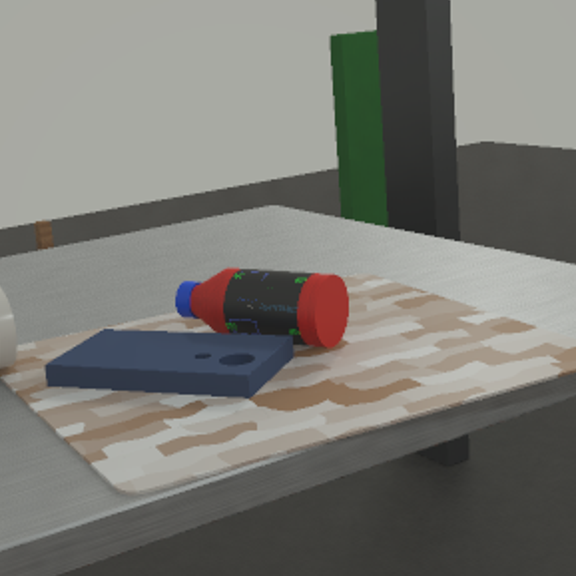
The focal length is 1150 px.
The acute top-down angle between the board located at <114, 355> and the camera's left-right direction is 20°.
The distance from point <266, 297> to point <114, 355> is 122 mm.
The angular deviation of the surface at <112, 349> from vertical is 90°.
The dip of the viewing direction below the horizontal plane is 14°.
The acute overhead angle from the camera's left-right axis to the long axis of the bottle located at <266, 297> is 29°.
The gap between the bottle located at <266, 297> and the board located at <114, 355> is 7 mm.
